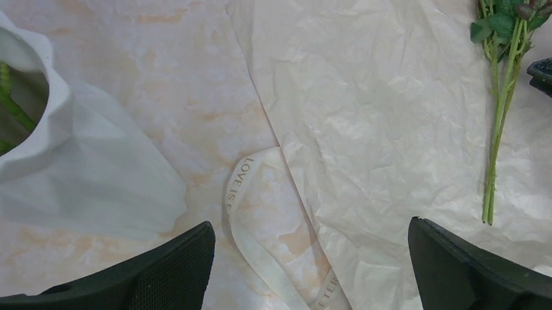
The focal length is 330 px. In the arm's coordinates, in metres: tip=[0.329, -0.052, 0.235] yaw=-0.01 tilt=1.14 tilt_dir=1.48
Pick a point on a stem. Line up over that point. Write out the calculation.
Stem: pixel (3, 98)
Where the gripper would land: (278, 254)
Offset right in the picture ≈ -0.136 m
Offset up in the picture ≈ 0.052 m
Picture right, in the arm's axes = (cos(yaw), sin(yaw)) = (cos(-0.01), sin(-0.01)) = (1.000, -0.010)
Picture up, in the arm's axes = (-sin(yaw), cos(yaw)) = (0.010, 1.000)
Move = offset right × picture right + offset up × picture up = -0.136 × (1.000, -0.010) + 0.052 × (0.010, 1.000) = (-0.135, 0.053) m
New position = tip + move = (0.329, -0.052) + (-0.135, 0.053) = (0.194, 0.001) m
Distance to move = √((-0.135)² + 0.053²) = 0.145 m
Lined up already (within 0.02 m)? 0.145 ≥ 0.02, so no
